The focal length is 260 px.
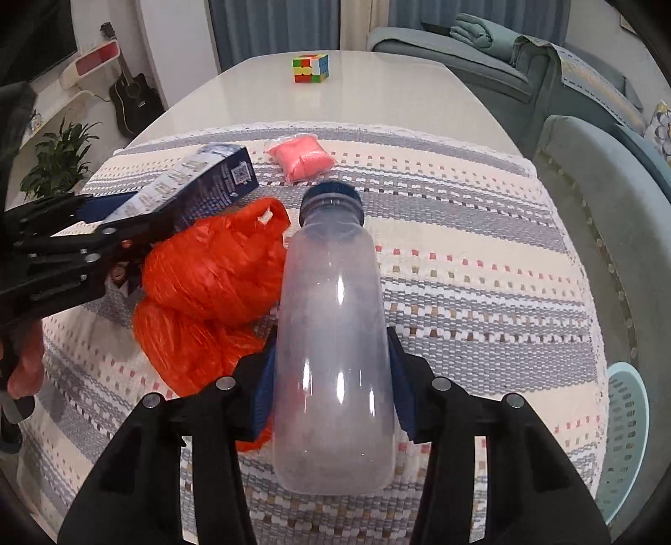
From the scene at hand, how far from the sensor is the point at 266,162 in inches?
9.58

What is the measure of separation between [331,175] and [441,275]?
13.4 centimetres

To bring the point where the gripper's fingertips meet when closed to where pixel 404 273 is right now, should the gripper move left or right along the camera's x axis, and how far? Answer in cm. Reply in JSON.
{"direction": "right", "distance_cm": 4.5}

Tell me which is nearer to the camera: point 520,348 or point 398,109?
point 520,348

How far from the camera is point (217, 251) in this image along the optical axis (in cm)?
12.1

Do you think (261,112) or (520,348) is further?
(261,112)

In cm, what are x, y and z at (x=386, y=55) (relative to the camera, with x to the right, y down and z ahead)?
(16.9, -72.2, 62.1)

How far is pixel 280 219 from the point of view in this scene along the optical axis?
0.142 meters

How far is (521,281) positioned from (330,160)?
7.51 inches

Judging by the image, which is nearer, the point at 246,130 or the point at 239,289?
the point at 239,289

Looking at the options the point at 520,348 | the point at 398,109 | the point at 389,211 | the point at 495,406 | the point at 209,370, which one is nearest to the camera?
the point at 495,406

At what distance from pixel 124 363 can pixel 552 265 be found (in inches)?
13.97

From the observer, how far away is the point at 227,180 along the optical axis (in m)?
0.165

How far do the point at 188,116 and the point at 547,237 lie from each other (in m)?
0.570

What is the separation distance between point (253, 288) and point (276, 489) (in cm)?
11.0

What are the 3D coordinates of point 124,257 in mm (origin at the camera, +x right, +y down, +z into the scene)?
(-124, -8, 115)

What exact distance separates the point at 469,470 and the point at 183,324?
0.131 m

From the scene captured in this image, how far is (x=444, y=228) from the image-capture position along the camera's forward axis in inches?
7.46

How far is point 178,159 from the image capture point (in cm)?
26.7

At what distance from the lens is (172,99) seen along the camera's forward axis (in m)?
1.264

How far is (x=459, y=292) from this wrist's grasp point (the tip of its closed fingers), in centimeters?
9.1

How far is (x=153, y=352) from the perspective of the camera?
0.338ft

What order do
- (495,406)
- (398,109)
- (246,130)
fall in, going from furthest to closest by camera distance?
(398,109) → (246,130) → (495,406)

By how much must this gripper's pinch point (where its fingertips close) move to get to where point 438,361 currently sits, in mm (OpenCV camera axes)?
(59, 15, 6)

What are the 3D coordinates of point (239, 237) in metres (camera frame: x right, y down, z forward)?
(-0.050, -0.018, 0.128)

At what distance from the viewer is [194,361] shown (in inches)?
4.20

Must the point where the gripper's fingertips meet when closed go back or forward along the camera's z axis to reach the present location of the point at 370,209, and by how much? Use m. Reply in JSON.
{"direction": "forward", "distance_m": 0.071}
